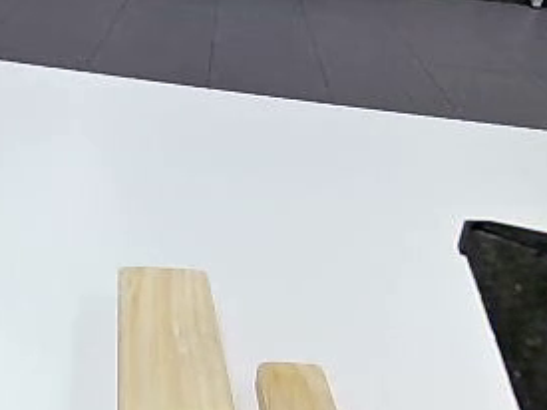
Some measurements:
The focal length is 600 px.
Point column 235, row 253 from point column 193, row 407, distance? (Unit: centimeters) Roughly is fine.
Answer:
About 11 centimeters apart.
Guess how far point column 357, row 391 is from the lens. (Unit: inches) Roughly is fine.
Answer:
9 inches, roughly.
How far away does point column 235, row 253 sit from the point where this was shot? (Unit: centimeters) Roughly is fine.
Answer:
Depth: 28 centimeters.
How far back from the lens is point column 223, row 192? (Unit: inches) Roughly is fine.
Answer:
13 inches or so.
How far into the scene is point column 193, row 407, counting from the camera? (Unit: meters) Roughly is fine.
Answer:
Approximately 0.18 meters.
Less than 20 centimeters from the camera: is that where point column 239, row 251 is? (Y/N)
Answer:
N.
